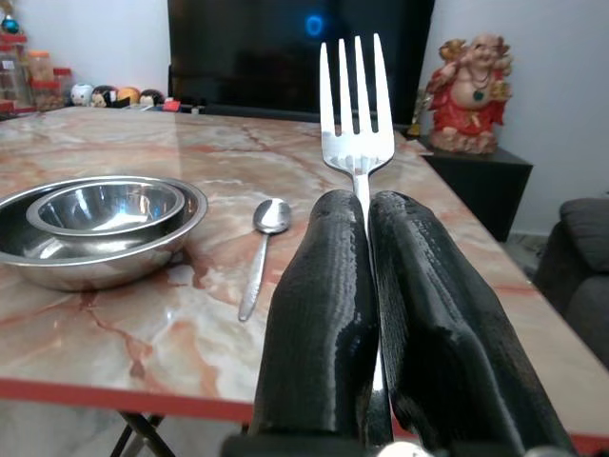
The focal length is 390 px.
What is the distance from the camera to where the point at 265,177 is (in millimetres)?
546

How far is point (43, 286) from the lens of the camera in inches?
10.42

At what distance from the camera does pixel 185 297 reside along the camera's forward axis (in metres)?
0.28

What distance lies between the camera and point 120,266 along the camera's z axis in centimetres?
25.8

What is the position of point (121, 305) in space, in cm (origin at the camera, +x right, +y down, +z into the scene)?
(-12.7, 5.7, 26.8)

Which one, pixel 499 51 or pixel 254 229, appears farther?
pixel 499 51

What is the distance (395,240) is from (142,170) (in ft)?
1.74

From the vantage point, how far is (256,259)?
331 mm

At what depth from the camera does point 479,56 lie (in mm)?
1443

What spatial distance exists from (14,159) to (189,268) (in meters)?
0.42

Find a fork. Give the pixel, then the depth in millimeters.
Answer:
(358, 148), 124 millimeters

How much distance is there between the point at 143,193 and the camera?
13.75 inches

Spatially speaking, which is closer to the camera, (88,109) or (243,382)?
(243,382)

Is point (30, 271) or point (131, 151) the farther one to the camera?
point (131, 151)

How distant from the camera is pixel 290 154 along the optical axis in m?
0.67

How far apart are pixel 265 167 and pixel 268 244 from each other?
256 mm

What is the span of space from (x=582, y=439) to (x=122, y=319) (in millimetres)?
277

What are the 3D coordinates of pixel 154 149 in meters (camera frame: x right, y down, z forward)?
(-0.250, -0.123, 0.642)
